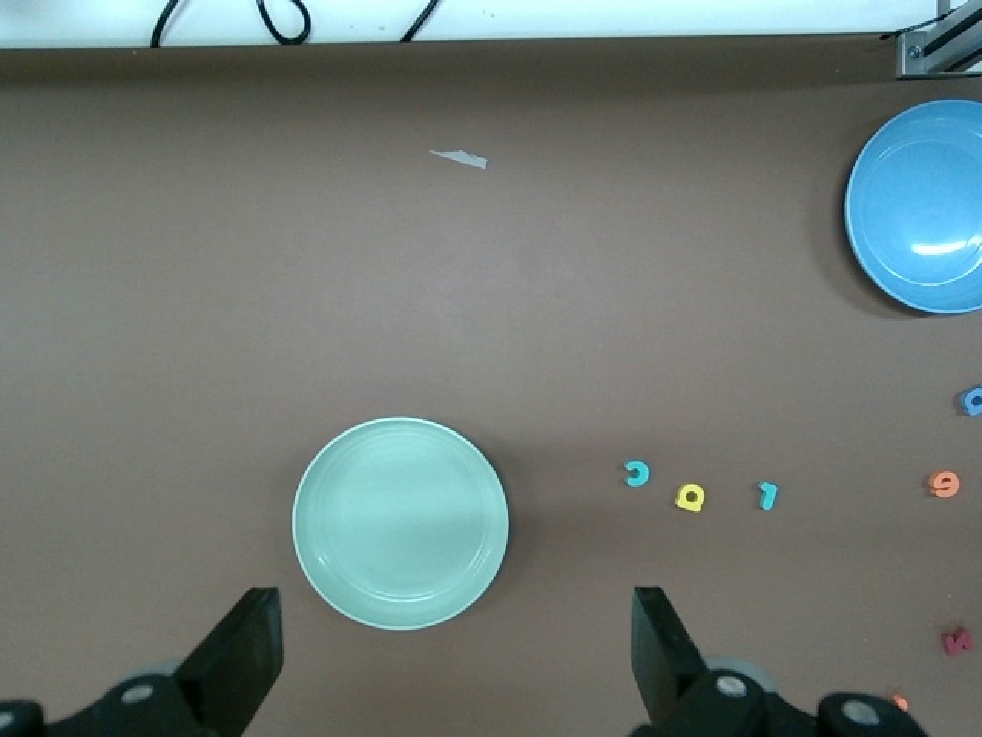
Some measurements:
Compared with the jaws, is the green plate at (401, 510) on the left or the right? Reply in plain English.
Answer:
The lateral correction needed for the green plate at (401, 510) is to the left.
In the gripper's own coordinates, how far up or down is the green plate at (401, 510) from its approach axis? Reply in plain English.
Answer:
The gripper's vertical error to the green plate at (401, 510), expressed in its own frame, is 10.1 centimeters down.
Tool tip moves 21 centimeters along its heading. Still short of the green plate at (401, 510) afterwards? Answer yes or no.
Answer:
Yes
